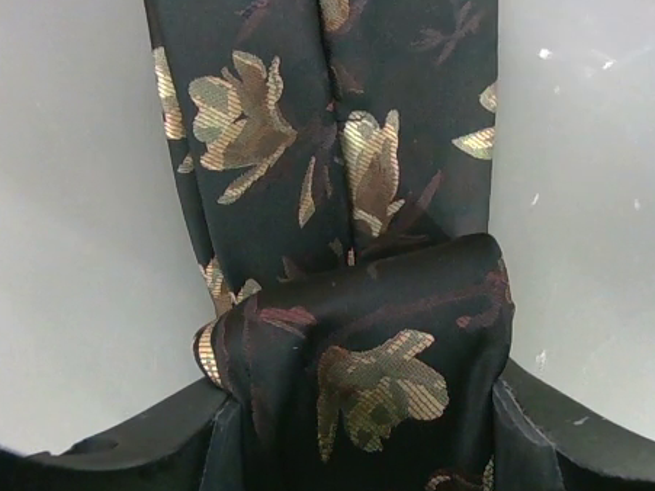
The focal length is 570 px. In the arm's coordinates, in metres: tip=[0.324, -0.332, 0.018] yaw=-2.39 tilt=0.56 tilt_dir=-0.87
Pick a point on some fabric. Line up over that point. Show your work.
Fabric: at (324, 53)
Where the gripper would land: (372, 336)
Error right in the picture ≈ -0.009 m
Error up in the picture ≈ 0.070 m
Picture right, in the arm's axes = (cos(yaw), sin(yaw)) = (cos(-2.39), sin(-2.39)) = (-0.731, -0.683)
Picture up, in the arm's axes = (-sin(yaw), cos(yaw)) = (0.683, -0.731)
Move = error right × picture right + error up × picture up = -0.009 × (-0.731, -0.683) + 0.070 × (0.683, -0.731) = (0.054, -0.045) m
Target = tip + move = (0.324, -0.332) + (0.054, -0.045) = (0.378, -0.377) m
Distance to move = √(0.054² + (-0.045)²) = 0.070 m
Lined up before the move (within 0.02 m)? 0.070 ≥ 0.02, so no
